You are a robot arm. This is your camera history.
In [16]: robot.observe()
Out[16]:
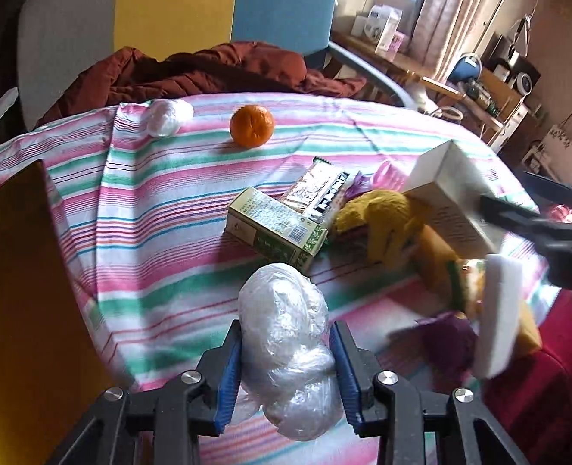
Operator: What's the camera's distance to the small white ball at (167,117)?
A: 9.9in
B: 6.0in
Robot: A
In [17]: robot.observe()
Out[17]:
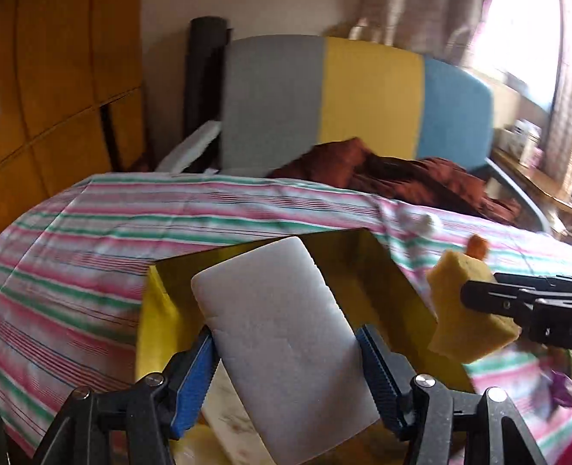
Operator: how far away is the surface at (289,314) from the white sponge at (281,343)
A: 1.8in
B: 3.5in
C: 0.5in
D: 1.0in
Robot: C
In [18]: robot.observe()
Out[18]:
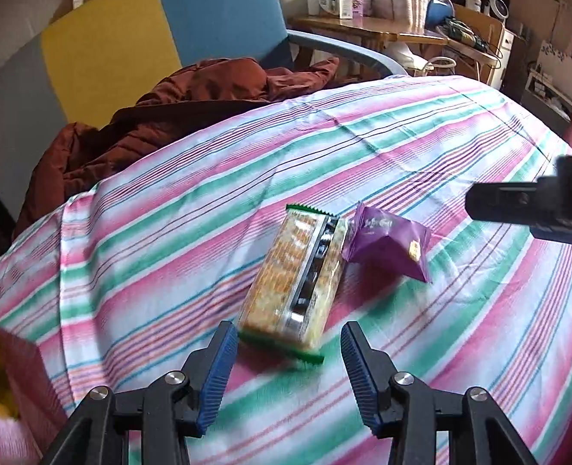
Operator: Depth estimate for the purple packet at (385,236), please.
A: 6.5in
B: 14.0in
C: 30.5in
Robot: A
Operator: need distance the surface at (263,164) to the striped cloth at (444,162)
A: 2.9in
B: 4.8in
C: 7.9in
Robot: C
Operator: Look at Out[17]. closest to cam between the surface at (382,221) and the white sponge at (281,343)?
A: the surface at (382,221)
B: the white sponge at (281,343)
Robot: B
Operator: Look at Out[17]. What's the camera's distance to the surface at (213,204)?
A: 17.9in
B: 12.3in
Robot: A
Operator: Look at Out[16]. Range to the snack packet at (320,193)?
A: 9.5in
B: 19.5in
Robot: A
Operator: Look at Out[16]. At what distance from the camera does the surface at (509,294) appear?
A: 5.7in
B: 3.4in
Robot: A
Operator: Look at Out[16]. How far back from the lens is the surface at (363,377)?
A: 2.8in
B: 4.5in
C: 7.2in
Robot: A
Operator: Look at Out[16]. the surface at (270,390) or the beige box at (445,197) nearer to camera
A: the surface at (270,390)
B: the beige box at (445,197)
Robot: A
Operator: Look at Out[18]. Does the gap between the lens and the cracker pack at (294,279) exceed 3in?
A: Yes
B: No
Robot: A
